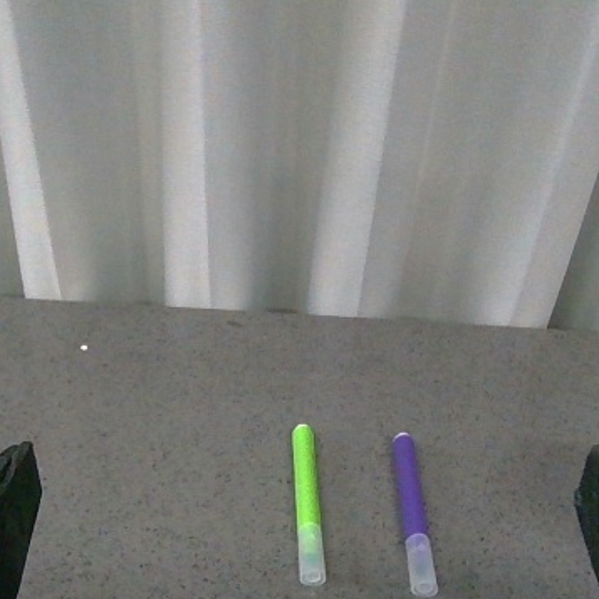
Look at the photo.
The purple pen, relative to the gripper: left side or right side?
right

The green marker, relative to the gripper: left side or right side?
right

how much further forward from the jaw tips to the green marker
~26.2 cm

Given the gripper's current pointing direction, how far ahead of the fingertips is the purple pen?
~23.9 cm

